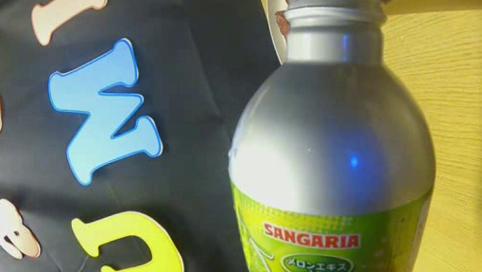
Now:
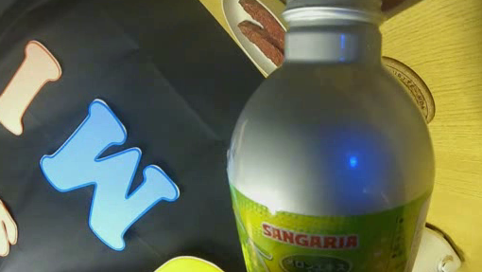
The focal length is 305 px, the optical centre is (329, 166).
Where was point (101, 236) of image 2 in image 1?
[73, 165]
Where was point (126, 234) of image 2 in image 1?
[96, 172]
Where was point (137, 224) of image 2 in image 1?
[110, 166]
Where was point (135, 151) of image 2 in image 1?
[138, 98]
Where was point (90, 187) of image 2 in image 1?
[83, 115]
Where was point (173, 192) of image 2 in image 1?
[156, 149]
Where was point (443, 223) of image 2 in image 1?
hidden
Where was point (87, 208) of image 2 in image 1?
[71, 134]
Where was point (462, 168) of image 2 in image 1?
[424, 217]
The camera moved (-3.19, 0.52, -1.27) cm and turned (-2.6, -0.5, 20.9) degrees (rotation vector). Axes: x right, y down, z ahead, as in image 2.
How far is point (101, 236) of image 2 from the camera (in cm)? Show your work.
In image 1: (73, 165)
Lens distortion: too large to triangulate
Depth ≈ 60.8 cm
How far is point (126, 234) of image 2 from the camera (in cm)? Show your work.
In image 1: (96, 172)
Lens distortion: too large to triangulate
Depth ≈ 63.2 cm
